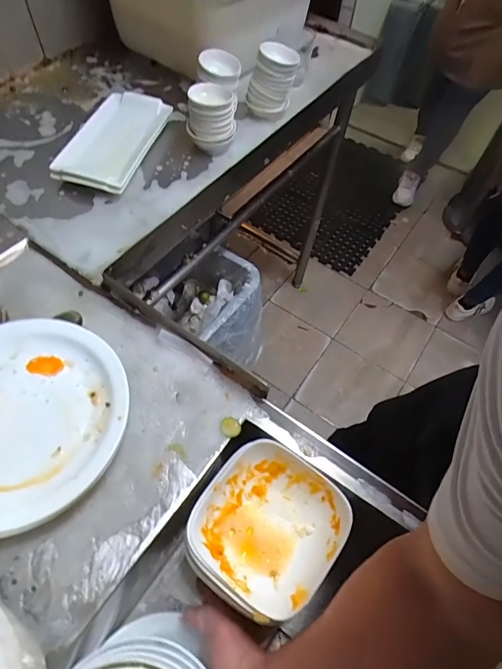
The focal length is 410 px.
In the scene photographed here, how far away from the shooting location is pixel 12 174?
67.9cm

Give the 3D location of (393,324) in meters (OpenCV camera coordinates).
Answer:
(0.576, -0.040, 1.635)

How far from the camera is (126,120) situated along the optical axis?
2.417 ft

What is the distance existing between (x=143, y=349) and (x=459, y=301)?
145.1 cm

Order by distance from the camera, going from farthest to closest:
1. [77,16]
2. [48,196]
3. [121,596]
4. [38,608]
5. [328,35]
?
[328,35]
[77,16]
[48,196]
[121,596]
[38,608]

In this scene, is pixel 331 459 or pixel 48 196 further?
pixel 48 196

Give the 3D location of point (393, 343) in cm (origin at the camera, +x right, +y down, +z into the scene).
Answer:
(54.8, 3.3, 156.2)

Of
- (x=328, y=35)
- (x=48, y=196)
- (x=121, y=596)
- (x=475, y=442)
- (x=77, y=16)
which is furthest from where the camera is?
(x=328, y=35)

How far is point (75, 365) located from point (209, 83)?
542mm

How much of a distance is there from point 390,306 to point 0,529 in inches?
61.69

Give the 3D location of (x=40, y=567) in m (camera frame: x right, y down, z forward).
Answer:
(-0.209, 0.230, 0.401)

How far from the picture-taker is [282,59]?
2.448ft

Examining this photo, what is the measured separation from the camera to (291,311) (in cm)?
163.8

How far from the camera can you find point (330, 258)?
1846 mm

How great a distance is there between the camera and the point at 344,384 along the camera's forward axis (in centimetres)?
148.0

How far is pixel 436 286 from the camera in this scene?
5.713 feet

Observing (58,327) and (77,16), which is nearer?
(58,327)

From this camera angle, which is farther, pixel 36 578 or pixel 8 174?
pixel 8 174

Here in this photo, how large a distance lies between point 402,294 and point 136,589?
1.48 meters

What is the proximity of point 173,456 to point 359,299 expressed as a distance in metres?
1.38

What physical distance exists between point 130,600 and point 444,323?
1.47m

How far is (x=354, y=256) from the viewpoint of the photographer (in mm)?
1834

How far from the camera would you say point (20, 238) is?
0.61 meters
